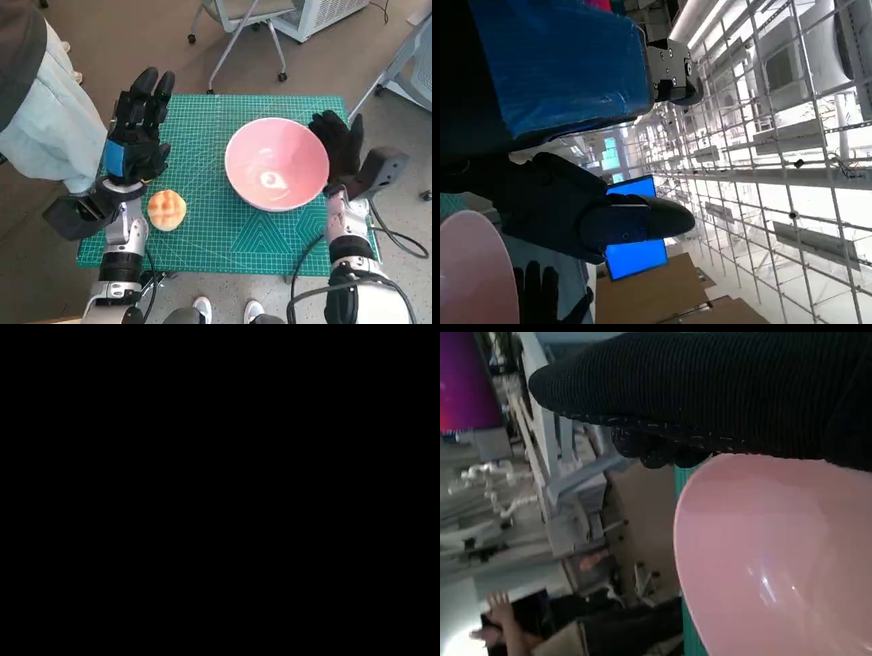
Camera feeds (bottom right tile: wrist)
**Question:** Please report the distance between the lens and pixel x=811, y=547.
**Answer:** 18.1 cm

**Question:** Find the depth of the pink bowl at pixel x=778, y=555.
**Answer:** 19.9 cm

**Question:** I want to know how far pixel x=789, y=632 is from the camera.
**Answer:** 19.2 cm

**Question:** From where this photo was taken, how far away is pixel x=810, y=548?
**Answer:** 18.2 cm

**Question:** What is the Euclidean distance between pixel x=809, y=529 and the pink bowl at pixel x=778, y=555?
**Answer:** 3.3 cm

